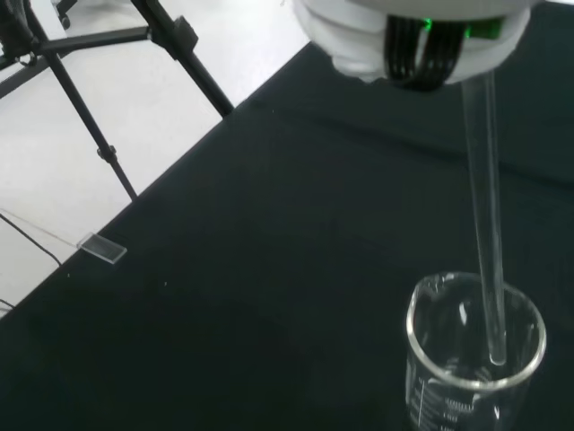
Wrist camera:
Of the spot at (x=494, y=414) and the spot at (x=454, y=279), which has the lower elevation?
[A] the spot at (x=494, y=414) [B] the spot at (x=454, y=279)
[A]

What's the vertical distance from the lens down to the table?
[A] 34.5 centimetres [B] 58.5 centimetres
[A]

